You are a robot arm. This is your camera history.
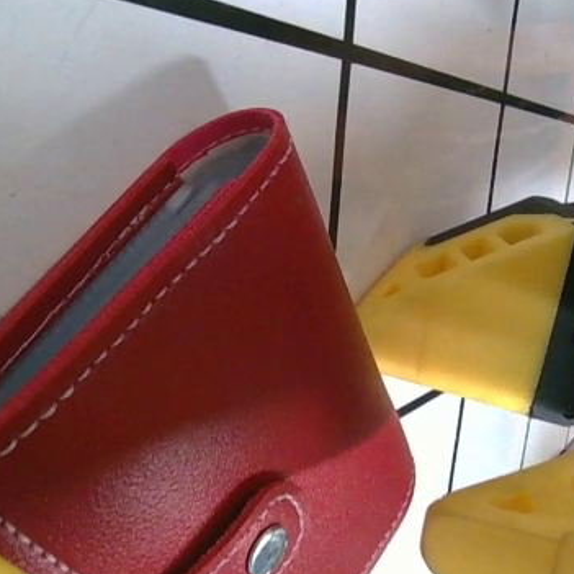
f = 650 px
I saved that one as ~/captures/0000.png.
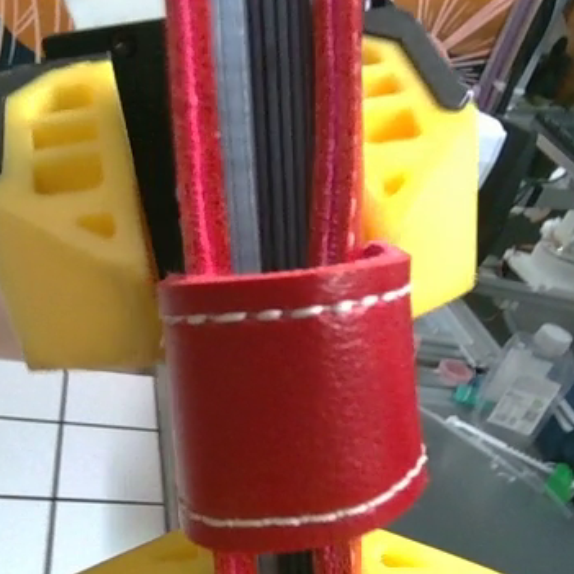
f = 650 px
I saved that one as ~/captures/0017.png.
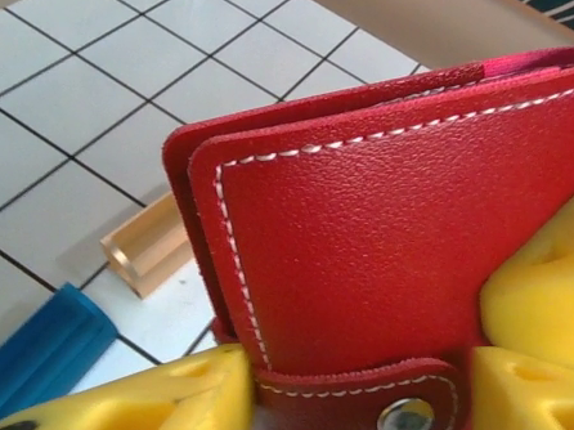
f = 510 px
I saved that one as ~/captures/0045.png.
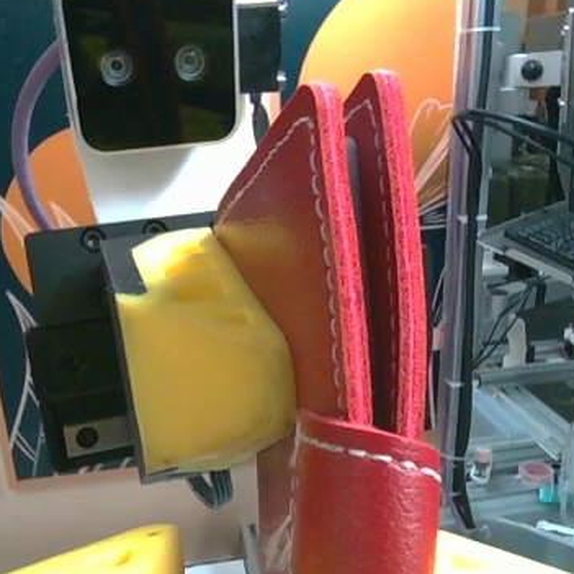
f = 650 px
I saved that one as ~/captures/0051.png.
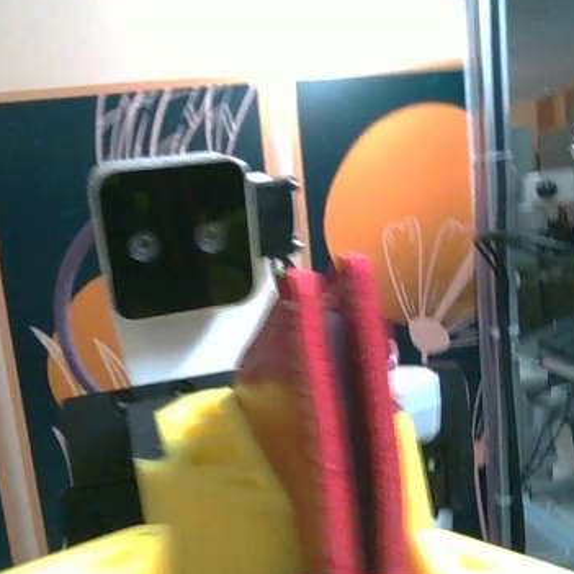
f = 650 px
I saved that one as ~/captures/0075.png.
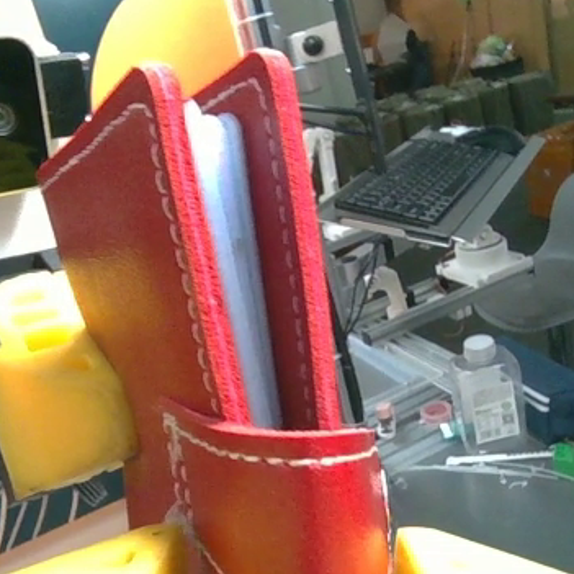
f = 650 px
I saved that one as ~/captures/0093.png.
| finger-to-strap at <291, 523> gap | 16 mm. |
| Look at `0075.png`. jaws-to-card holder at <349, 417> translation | Right 8 mm / up 22 mm / forward 3 mm. |
